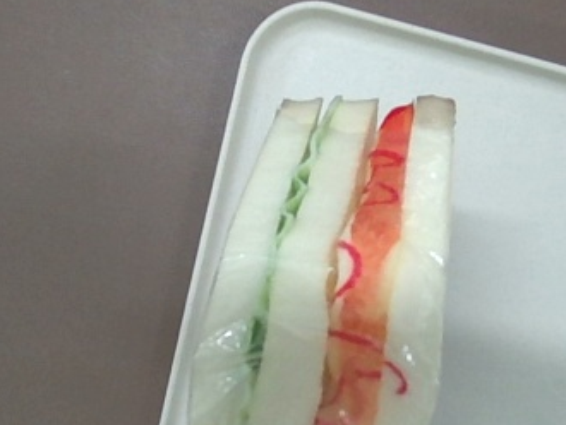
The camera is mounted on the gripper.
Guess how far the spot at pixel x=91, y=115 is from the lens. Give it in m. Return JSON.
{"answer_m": 0.330}

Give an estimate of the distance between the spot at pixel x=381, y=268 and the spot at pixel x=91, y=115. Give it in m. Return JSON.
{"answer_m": 0.225}

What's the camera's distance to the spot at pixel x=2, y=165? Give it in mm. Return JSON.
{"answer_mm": 335}

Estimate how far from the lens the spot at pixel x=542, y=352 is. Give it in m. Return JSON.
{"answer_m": 0.307}

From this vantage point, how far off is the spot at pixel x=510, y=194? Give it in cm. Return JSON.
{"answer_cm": 30.7}

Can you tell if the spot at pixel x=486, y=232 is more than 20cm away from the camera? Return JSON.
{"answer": true}

